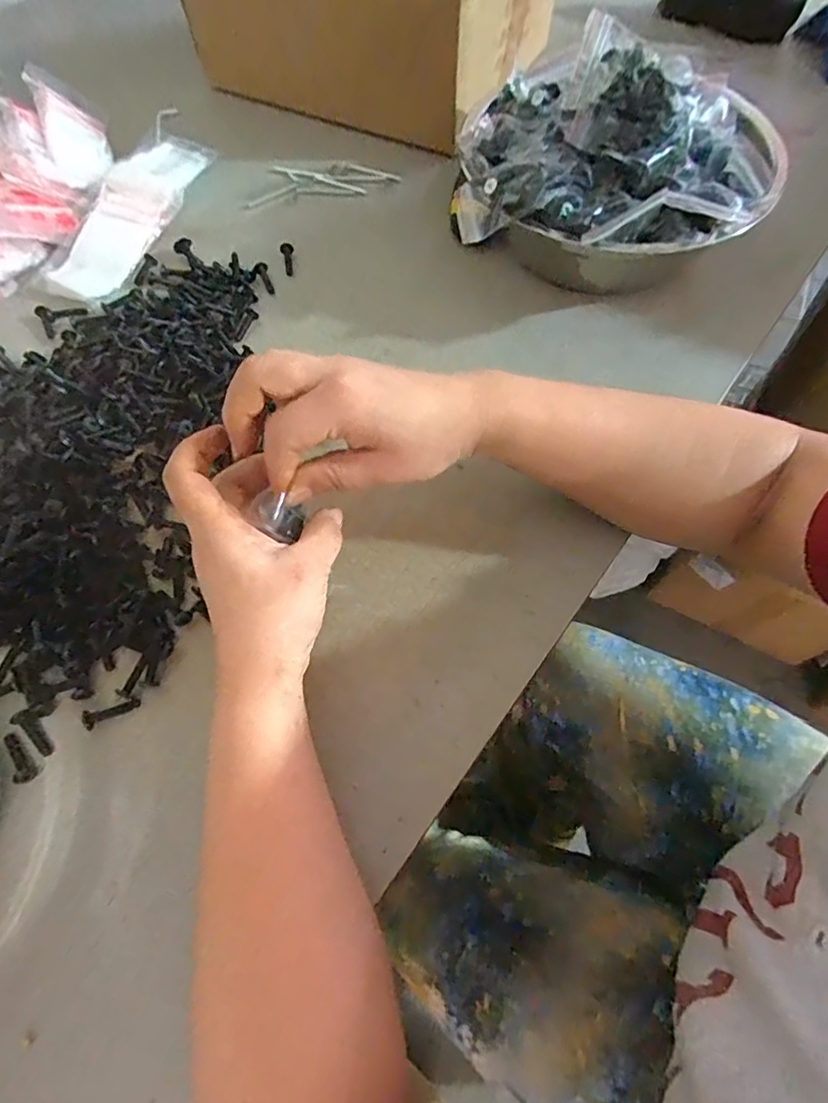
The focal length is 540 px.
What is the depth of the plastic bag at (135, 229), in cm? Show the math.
Edge pixels: (178, 140), (70, 298)
Actual size ≈ 18.1 cm
Size in the image = √((178 − 70)² + (298 − 140)²) = 191 px
Depth = focal length × actual size / size in the image = 540 × 18.1 / 191 = 51.2 cm
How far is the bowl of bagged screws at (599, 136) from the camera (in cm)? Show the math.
Edge pixels: (465, 246), (674, 50)
Actual size ≈ 22.9 cm
Size in the image = √((674 − 465)² + (246 − 50)²) = 287 px
Depth = focal length × actual size / size in the image = 540 × 22.9 / 287 = 43.1 cm
